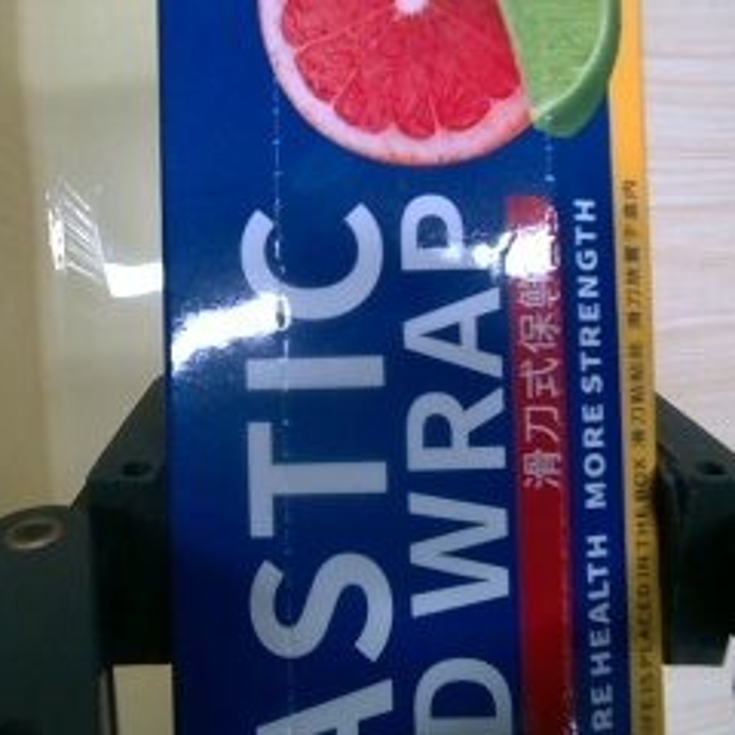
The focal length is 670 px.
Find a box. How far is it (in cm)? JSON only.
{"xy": [408, 231], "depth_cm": 6.9}
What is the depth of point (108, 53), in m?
0.295
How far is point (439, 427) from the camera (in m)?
0.069
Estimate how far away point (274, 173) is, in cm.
6.9
